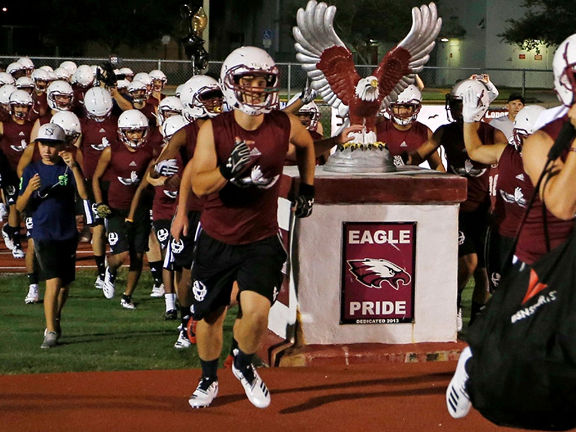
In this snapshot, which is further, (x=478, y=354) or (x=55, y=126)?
(x=55, y=126)

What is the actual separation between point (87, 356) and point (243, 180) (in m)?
2.84

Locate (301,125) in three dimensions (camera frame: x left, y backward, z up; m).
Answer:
(-0.07, -6.44, 0.51)

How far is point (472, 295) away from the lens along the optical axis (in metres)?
10.1

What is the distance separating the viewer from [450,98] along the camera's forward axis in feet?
29.6

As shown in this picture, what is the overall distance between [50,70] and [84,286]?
6.85 m

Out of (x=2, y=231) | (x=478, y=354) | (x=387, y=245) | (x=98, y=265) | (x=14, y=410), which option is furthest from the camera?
(x=2, y=231)

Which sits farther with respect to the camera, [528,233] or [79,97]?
[79,97]

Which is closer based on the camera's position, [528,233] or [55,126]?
[528,233]

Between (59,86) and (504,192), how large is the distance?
698 centimetres

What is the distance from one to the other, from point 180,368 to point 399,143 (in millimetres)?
3046

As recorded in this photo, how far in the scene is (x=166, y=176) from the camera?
8439 mm

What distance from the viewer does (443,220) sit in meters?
7.83

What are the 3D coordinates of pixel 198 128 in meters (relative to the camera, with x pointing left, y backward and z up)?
(0.62, -7.97, 0.61)

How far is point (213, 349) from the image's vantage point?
6.41 metres

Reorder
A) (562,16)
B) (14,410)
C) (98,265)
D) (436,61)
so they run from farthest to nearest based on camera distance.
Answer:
(436,61) → (562,16) → (98,265) → (14,410)

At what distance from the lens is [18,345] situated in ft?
28.7

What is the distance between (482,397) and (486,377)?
104mm

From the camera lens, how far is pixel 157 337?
910 centimetres

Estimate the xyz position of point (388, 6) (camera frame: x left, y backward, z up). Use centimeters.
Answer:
(-423, -4793, 881)

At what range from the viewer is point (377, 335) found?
25.6ft

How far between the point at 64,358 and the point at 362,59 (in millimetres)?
37808

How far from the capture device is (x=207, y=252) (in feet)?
20.8
